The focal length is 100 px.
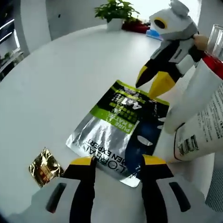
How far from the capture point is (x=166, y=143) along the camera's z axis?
0.13m

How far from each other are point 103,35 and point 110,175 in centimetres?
70.3

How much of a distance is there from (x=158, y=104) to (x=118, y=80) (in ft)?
0.33

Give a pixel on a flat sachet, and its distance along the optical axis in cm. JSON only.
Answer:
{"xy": [117, 123], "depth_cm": 14.8}

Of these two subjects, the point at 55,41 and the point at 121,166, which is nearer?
the point at 121,166

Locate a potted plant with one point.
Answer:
(116, 11)

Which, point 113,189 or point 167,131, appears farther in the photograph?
point 167,131

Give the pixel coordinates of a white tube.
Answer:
[200,88]

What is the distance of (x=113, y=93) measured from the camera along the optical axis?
184 millimetres

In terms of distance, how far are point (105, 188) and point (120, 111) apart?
4.68 inches

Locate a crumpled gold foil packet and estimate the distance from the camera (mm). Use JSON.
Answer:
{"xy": [45, 166], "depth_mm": 108}

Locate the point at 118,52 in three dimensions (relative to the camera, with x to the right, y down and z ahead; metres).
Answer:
(0.022, -0.208, 0.304)

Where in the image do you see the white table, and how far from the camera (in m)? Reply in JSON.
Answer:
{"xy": [49, 93], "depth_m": 0.195}

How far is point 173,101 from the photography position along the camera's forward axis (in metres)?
0.18

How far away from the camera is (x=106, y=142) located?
0.13 m

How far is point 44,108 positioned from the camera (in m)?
0.17

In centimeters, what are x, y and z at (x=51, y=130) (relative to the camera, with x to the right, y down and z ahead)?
(-10.2, 3.1, 14.4)

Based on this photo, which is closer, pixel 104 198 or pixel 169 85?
pixel 104 198

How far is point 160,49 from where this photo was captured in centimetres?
14.9

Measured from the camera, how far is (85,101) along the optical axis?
6.94 inches

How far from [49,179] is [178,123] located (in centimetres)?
19.8

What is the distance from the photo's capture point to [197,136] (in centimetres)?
5.7
